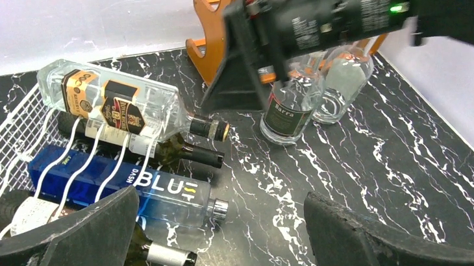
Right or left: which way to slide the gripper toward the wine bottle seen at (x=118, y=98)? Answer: Left.
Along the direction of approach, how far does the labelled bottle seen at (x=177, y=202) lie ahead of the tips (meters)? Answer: 0.14 metres.
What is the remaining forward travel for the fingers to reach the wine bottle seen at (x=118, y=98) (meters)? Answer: 0.22 metres.
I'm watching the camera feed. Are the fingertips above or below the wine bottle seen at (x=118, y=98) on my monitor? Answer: Below.
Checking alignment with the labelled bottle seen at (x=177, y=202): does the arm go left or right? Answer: Left.
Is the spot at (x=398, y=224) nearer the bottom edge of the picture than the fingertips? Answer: Yes.
